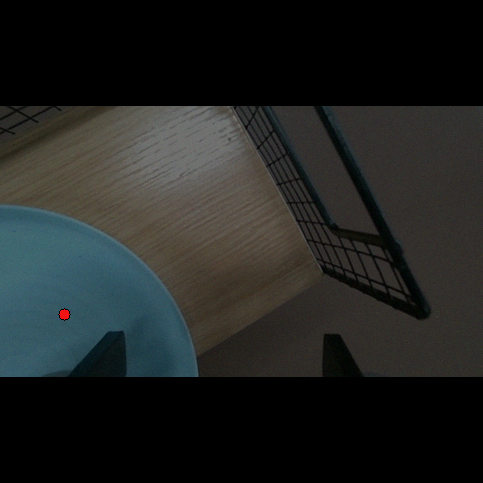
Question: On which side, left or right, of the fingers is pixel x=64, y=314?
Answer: left

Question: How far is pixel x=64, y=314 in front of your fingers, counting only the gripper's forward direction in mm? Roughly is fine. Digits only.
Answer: 14

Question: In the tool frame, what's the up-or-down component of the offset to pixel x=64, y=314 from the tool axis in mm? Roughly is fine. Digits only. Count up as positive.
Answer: 8

